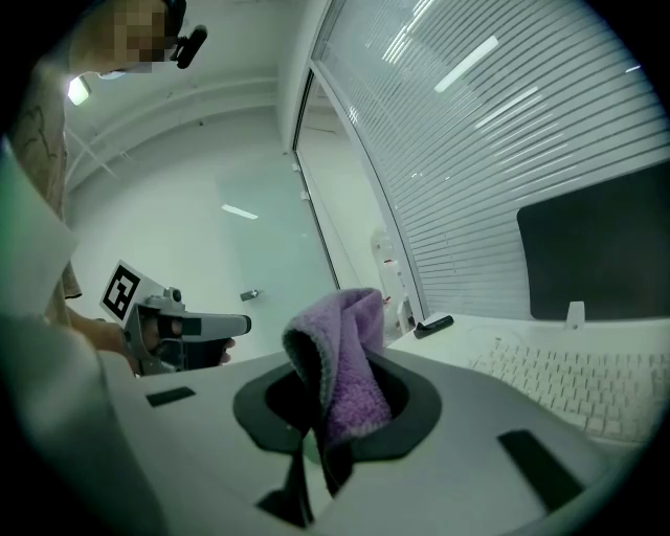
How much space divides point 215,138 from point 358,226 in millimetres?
2246

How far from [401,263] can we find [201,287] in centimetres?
170.8

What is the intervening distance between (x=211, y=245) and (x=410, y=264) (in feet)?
5.584

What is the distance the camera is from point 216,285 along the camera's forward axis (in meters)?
1.293

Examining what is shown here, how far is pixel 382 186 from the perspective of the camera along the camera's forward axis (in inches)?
22.42

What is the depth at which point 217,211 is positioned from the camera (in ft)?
4.404

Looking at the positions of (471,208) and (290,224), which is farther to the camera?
(290,224)

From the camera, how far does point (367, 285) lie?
6.301 feet

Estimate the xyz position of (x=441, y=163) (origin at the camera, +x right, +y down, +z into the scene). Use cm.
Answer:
(29.5, -29.3, 36.2)

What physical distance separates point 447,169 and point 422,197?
123 millimetres

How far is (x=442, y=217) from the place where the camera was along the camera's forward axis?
0.422 metres

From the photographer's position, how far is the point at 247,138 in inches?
58.62

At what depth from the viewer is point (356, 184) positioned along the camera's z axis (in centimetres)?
209.2

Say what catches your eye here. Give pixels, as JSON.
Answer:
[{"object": "cloth", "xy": [345, 361]}]

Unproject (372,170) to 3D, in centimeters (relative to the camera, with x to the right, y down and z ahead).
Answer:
(13.5, -38.6, 57.6)

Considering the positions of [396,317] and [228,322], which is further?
[396,317]

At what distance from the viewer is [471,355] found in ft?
0.797

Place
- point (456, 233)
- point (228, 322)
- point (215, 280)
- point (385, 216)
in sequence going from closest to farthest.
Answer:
point (228, 322), point (456, 233), point (385, 216), point (215, 280)
